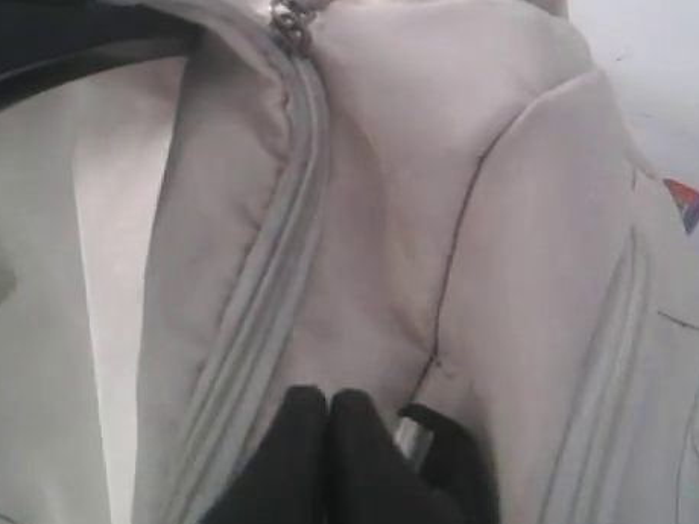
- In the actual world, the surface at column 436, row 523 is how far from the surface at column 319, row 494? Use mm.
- 17 mm
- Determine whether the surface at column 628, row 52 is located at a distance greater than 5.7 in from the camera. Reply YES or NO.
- YES
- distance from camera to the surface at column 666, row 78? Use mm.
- 345 mm
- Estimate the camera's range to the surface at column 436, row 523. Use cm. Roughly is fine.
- 8 cm
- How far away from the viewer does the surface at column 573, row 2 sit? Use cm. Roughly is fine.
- 37 cm
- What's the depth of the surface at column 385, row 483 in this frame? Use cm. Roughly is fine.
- 9 cm
